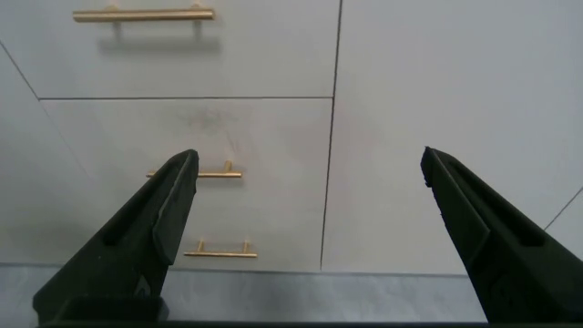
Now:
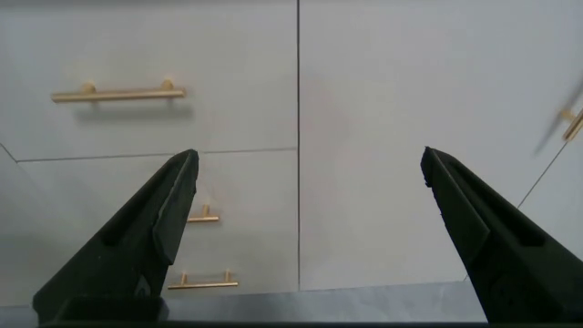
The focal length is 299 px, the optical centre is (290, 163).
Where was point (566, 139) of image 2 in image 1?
out of view
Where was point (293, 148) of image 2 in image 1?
[328, 97]
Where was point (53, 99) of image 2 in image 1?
[74, 18]
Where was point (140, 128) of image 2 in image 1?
[165, 63]
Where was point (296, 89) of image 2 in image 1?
[338, 21]
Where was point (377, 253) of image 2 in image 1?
[410, 235]
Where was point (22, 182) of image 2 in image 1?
[45, 123]
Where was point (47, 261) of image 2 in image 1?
[68, 215]
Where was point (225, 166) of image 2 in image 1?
[252, 115]
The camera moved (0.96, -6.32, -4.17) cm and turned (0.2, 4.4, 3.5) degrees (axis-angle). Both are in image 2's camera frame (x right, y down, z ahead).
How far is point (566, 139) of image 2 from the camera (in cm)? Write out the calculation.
Match in image 1: out of view, so can't triangulate
Depth ≈ 42.4 cm
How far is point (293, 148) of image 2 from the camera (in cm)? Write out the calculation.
Match in image 1: (328, 97)
Lens distortion: small
Corrected for the turn = (328, 97) rotated by (-0.2, -4.4, -3.5) degrees = (301, 97)
Parallax in y = 97 - 148 = -51 px
Pixels from centre = 97 - 163 = -66 px
Depth = (focal length * move down - pixels from centre * move ahead) / parallax = (299 * (-6.32) - (-66) * (-4.17)) / (-51) = (-1889.68 - 275.22) / (-51) = -2164.9 / (-51) = 42.4 cm
